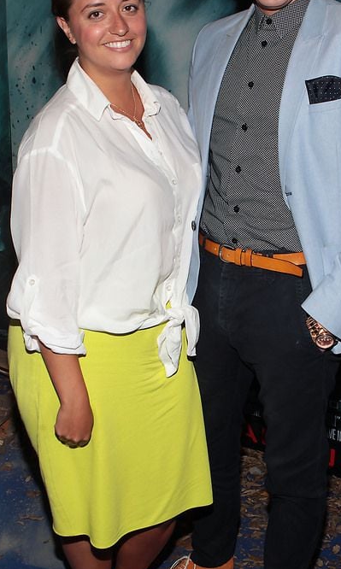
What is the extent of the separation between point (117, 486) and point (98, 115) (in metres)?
1.12

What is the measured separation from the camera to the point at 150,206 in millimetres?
2307

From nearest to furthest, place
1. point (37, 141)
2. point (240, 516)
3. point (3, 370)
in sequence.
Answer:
point (37, 141) < point (240, 516) < point (3, 370)

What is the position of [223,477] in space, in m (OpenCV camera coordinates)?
(0.19, 0.70, 3.05)

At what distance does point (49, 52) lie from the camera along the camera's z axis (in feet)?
14.5

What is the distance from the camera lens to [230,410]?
9.60ft

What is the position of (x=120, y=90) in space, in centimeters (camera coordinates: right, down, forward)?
(-15, -56, 245)

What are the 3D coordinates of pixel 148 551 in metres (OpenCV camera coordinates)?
(-0.08, 0.91, 2.88)

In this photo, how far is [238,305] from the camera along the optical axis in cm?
259

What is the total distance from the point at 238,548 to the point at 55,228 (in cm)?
192

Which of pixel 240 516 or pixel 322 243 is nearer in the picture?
pixel 322 243

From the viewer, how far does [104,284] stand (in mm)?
2329

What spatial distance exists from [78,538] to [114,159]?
123 cm

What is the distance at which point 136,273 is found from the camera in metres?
2.35

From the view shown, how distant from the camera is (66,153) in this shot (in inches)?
86.2

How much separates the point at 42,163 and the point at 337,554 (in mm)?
2204

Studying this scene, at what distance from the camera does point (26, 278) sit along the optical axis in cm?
225

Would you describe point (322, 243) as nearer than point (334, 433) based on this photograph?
Yes

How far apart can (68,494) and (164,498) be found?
35cm

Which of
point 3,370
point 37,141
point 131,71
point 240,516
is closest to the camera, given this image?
point 37,141

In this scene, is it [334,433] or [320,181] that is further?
[334,433]

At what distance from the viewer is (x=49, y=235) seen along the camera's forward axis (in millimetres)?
2192

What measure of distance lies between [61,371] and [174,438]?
1.78 feet
